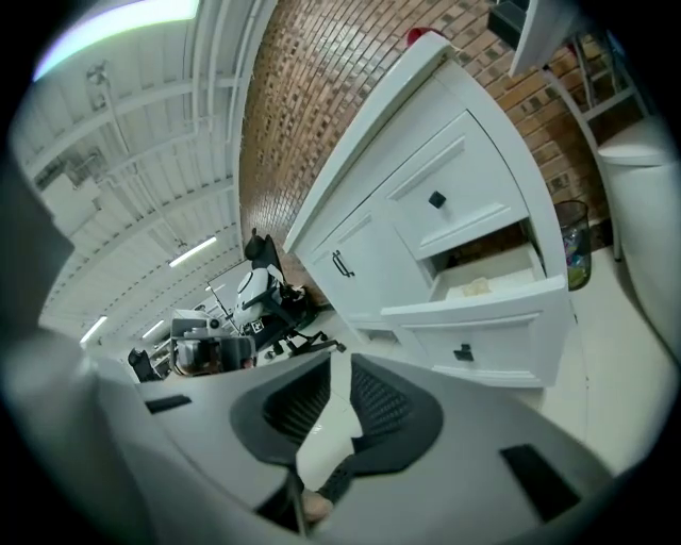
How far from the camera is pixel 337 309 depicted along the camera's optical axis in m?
0.97

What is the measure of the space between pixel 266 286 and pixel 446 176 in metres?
1.07

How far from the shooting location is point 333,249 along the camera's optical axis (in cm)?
65.2

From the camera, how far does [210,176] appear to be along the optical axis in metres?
1.86

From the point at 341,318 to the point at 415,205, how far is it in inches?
60.67

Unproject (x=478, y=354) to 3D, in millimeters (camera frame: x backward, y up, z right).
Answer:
(-194, -138, 223)

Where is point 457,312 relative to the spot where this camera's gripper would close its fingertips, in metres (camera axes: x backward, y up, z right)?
(-0.075, -0.003, 0.161)

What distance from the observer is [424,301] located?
47.6 centimetres

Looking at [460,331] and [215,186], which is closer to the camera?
[460,331]

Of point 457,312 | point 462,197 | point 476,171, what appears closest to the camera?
point 457,312

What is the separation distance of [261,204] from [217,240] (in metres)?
2.48

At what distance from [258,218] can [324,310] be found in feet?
5.81

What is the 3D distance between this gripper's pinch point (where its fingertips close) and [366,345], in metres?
1.01

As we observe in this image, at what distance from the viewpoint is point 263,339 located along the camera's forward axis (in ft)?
2.83

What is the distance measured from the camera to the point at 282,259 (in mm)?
2487

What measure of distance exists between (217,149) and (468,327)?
281.3 cm

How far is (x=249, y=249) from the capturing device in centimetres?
132.9

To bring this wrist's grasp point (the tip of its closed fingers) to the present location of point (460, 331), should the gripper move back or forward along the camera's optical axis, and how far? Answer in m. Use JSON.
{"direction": "forward", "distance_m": 0.092}

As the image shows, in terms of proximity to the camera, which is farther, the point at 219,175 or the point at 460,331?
the point at 219,175

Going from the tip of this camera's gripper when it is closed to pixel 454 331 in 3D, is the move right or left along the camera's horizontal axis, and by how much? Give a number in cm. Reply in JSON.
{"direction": "right", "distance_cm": 18.1}

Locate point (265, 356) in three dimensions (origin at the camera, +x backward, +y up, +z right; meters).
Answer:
(-2.004, -1.228, -1.067)

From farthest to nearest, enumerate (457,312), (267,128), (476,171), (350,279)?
(267,128), (350,279), (476,171), (457,312)

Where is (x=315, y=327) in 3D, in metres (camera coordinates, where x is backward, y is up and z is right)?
(-2.016, -0.752, -0.327)

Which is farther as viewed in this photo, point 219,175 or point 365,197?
point 219,175

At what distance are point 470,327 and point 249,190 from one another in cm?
263.7

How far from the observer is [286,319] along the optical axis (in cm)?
93.9

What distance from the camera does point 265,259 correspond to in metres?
1.24
